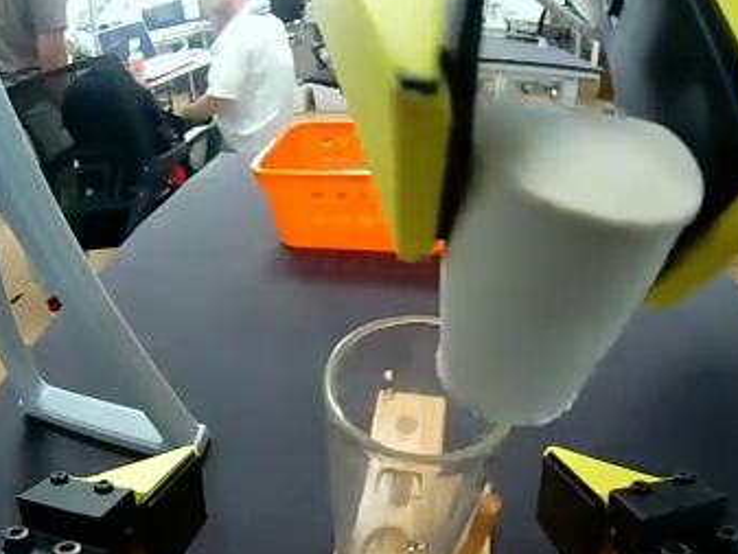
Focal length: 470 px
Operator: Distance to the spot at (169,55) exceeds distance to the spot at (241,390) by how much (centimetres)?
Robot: 175.9 centimetres
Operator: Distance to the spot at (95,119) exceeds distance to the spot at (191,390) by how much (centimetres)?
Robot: 68.1 centimetres
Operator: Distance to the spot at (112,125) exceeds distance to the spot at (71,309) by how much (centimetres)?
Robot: 81.4 centimetres
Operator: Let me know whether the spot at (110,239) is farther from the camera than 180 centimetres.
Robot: No
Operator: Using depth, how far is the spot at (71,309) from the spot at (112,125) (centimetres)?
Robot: 103.8 centimetres
